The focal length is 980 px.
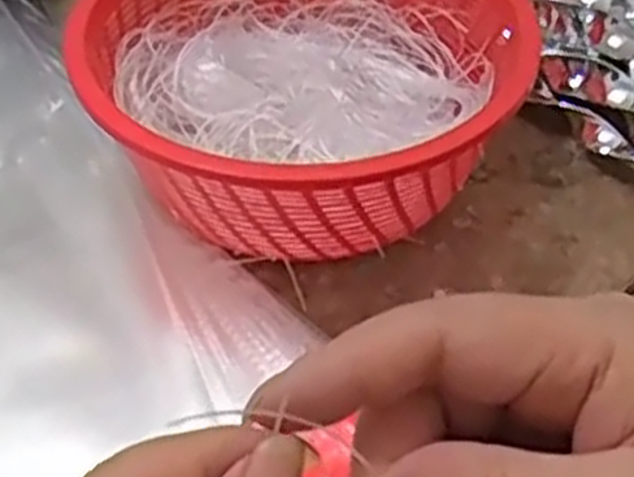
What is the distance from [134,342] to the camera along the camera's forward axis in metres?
0.362

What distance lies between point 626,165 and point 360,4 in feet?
0.472

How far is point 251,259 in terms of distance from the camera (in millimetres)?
393

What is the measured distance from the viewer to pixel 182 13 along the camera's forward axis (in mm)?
449

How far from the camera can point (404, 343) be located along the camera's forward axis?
0.676 ft

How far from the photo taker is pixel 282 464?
201 millimetres

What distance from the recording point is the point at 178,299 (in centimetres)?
37.5

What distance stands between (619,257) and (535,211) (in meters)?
0.040

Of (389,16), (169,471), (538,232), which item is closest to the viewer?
(169,471)

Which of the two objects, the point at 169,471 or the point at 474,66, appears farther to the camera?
the point at 474,66

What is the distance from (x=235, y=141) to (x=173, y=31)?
7.4 centimetres

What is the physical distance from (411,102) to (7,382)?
210mm

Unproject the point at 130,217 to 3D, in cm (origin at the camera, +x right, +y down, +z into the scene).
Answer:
(-7.5, -0.8, 39.4)

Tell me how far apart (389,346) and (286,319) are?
6.55 inches

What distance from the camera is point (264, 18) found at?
0.469 meters

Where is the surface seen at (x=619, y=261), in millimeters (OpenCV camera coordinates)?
(124, 10, 404)

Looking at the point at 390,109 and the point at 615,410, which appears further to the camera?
the point at 390,109

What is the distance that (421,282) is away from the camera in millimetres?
398

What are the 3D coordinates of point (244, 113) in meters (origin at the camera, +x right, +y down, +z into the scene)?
(-0.030, -0.052, 0.412)

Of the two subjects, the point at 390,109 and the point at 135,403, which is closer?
the point at 135,403

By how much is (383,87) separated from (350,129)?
0.048m

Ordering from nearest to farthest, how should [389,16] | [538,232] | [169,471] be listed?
1. [169,471]
2. [538,232]
3. [389,16]

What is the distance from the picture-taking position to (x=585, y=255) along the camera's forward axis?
0.407m
